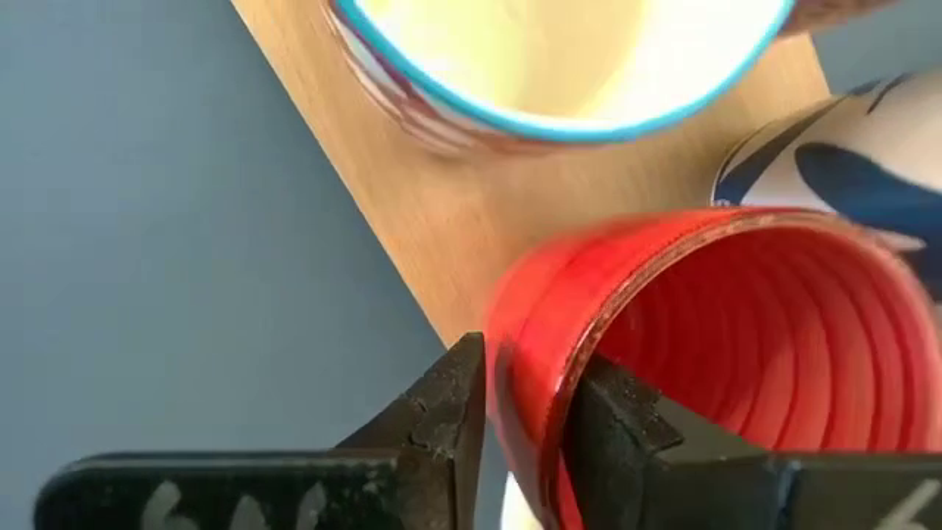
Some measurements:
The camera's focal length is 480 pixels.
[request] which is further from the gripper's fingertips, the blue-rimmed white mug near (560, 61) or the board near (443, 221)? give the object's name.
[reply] the blue-rimmed white mug
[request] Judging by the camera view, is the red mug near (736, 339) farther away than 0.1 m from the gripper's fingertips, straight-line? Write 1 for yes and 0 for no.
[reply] 0
